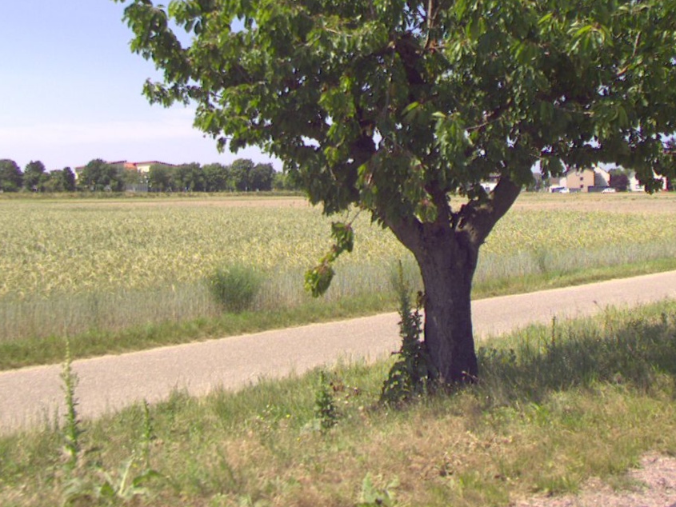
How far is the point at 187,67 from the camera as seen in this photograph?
725 centimetres

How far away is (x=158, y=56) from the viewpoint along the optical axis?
7284 mm

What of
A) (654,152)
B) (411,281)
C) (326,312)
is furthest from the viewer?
(326,312)

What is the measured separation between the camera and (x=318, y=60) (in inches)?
272

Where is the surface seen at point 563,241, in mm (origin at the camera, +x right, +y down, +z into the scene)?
(6285, -357, 22711)

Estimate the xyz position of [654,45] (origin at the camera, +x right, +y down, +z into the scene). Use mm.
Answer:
(2801, -1785, 7092)

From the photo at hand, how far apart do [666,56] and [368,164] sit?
2850 mm

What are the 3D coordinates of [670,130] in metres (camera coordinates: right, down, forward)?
(3.50, -1.25, 8.51)

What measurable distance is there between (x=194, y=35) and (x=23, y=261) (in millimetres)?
9832

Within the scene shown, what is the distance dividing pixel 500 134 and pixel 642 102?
1.38 m

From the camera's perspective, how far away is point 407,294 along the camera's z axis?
28.3ft

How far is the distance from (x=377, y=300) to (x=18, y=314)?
711cm

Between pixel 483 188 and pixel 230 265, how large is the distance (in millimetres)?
8180

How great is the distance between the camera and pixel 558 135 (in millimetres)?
7891

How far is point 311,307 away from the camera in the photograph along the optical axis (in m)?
15.2

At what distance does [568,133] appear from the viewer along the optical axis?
7.48 m

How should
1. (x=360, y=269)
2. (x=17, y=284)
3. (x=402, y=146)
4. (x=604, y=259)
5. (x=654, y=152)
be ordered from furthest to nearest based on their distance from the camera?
(x=604, y=259), (x=360, y=269), (x=17, y=284), (x=654, y=152), (x=402, y=146)

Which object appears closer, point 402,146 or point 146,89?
point 402,146

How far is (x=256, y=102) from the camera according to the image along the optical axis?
6.81 meters

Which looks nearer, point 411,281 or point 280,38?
point 280,38

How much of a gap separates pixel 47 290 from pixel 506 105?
322 inches

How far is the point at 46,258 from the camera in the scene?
49.6 feet

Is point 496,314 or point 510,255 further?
point 510,255
